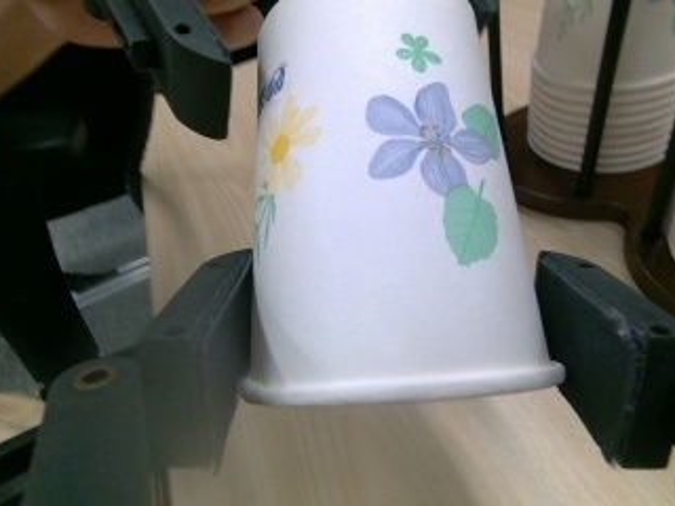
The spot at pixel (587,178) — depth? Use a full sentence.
The image puts the spot at pixel (587,178) at a depth of 20.6 centimetres.

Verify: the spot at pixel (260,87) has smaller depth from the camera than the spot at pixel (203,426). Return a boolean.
false

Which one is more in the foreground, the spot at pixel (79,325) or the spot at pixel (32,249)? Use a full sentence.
In the comparison between the spot at pixel (79,325) and the spot at pixel (32,249), the closer to the camera is the spot at pixel (32,249).

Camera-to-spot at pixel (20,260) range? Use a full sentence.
The distance between the lens and the spot at pixel (20,260) is 38.9 centimetres.

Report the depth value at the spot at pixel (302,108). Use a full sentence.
The distance between the lens and the spot at pixel (302,108) is 7.5 centimetres.

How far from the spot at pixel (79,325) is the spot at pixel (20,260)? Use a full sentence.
A straight line from the spot at pixel (20,260) to the spot at pixel (79,325) would be 9.9 centimetres long.

